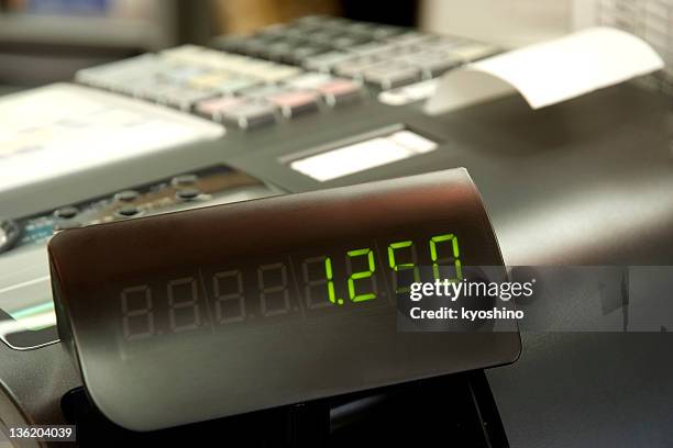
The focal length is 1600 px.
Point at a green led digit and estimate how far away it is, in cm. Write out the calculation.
Pixel: (361, 275)
Edges: (361, 249), (362, 301)
Apparent span = sqrt((362 - 361)^2 + (301 - 249)^2) = 52 px
Physical span: about 1.5 cm
Distance from the camera = focal length * physical span / apparent span = 1600 * 1.5 / 52 = 46.2 cm
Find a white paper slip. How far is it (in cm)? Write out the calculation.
Pixel: (549, 69)
Edges: (428, 100), (652, 49)
Apparent span = sqrt((652 - 428)^2 + (100 - 49)^2) = 230 px
Physical span: about 8.5 cm
Distance from the camera = focal length * physical span / apparent span = 1600 * 8.5 / 230 = 59.1 cm
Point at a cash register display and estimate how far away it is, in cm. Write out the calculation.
Pixel: (267, 298)
Edges: (63, 334), (502, 261)
Apparent span = sqrt((502 - 63)^2 + (334 - 261)^2) = 445 px
Physical span: about 12.3 cm
Distance from the camera = focal length * physical span / apparent span = 1600 * 12.3 / 445 = 44.2 cm
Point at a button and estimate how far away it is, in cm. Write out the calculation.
Pixel: (432, 62)
Edges: (396, 59), (461, 64)
Apparent span = sqrt((461 - 396)^2 + (64 - 59)^2) = 65 px
Physical span: about 2.7 cm
Distance from the camera = focal length * physical span / apparent span = 1600 * 2.7 / 65 = 66.5 cm
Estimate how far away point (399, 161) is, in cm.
55.2
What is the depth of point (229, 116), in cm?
60.2
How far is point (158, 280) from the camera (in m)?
0.439
